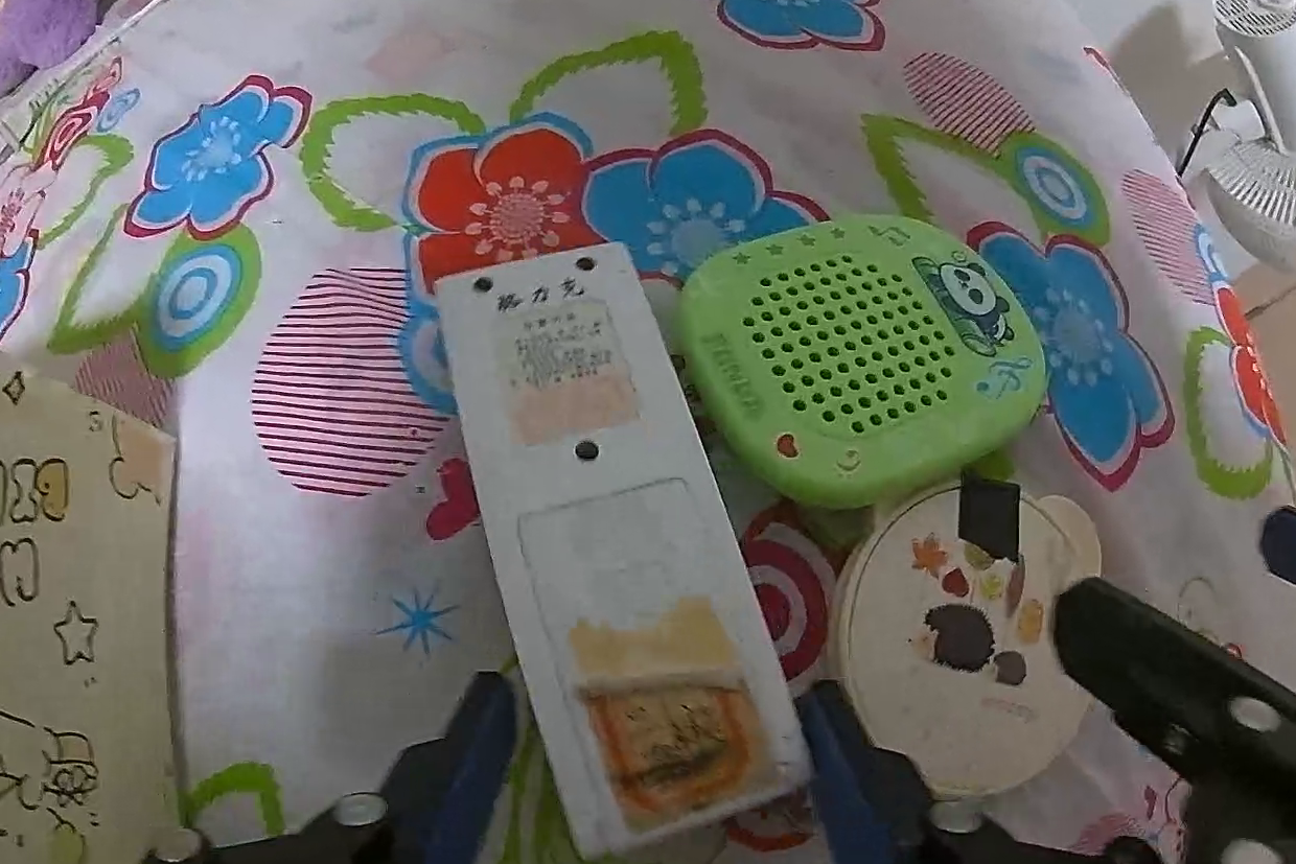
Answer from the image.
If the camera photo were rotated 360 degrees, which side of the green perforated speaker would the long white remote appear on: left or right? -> left
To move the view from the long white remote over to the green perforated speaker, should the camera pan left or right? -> right
